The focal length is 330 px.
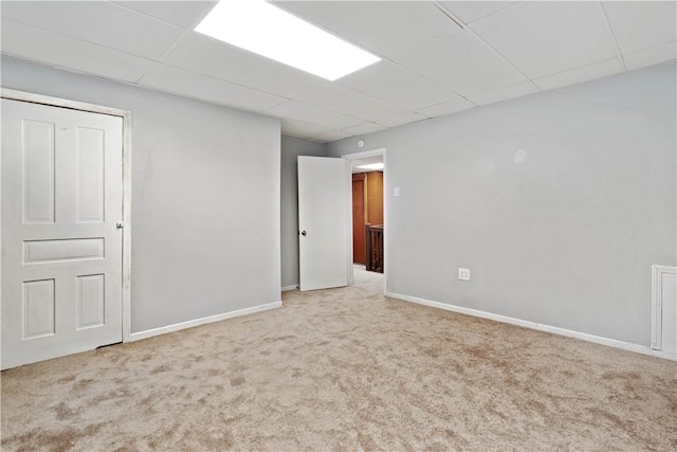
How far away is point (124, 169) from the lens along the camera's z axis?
2941 millimetres

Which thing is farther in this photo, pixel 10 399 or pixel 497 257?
pixel 497 257

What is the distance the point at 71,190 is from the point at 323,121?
8.83ft

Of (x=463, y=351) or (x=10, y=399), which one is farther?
(x=463, y=351)

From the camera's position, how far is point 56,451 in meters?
1.61

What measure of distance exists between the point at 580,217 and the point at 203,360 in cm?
351

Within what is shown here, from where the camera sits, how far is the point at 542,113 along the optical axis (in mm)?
3189

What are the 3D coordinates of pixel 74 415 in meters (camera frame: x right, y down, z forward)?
(-1.54, 1.10, 1.90)

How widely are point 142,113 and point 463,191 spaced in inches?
135

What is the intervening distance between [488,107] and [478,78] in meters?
0.83

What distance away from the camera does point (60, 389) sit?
2184 millimetres

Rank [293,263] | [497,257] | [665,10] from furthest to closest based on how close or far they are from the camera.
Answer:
[293,263]
[497,257]
[665,10]

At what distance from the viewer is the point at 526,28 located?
2066 millimetres

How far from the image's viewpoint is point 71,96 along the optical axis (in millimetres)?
2691

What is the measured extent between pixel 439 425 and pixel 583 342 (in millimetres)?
1990

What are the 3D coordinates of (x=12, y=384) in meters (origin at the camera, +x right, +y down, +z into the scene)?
(-2.22, 1.08, 2.22)

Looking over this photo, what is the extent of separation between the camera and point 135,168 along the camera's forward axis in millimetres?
3010

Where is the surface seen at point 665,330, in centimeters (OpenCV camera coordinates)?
(259, 83, 259)

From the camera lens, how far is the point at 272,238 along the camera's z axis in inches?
159

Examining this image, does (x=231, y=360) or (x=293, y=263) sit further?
(x=293, y=263)

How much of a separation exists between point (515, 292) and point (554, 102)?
1910 mm

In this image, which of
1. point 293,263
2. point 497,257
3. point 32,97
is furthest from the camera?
point 293,263

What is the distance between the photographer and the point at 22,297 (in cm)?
252
